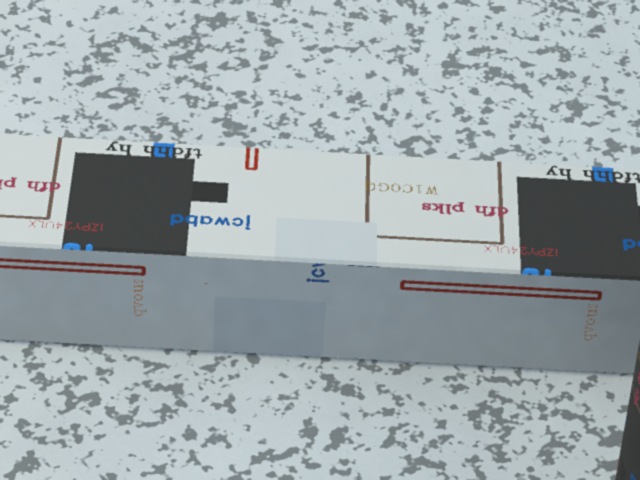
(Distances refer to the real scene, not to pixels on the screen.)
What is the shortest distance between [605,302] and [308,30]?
16.6cm

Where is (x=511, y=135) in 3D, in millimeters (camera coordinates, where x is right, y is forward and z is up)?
(56, 808, 30)

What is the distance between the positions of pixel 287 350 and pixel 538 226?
74 mm

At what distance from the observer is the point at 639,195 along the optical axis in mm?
736

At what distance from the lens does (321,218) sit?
2.371 feet

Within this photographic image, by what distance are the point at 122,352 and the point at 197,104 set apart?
0.352ft

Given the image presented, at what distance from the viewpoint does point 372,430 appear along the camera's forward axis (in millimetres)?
714

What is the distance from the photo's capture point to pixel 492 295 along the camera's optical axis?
0.717 meters

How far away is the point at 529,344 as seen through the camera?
28.65 inches

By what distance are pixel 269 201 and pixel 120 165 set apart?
4.2 cm

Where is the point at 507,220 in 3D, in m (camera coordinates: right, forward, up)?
(0.049, 0.726, 0.005)

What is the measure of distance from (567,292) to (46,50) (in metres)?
0.196

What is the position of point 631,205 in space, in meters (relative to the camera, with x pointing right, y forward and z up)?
(0.082, 0.733, 0.009)

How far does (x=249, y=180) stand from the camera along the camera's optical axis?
0.733m

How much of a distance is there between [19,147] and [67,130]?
62 millimetres

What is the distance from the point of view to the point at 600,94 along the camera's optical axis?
825 mm

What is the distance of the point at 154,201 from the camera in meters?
0.724

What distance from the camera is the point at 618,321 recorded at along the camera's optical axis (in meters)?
0.721
